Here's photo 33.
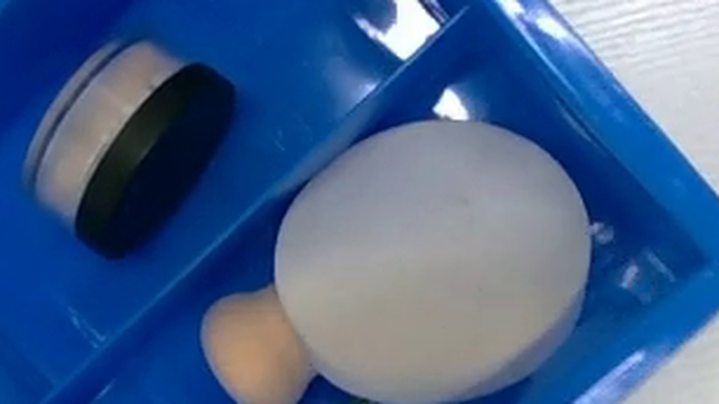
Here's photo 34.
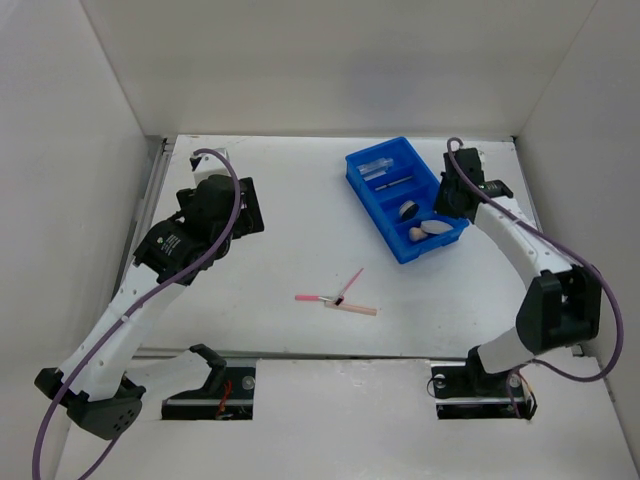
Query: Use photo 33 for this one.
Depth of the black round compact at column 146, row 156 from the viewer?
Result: around 23.8 centimetres
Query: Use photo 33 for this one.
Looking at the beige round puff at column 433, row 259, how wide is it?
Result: around 8.2 centimetres
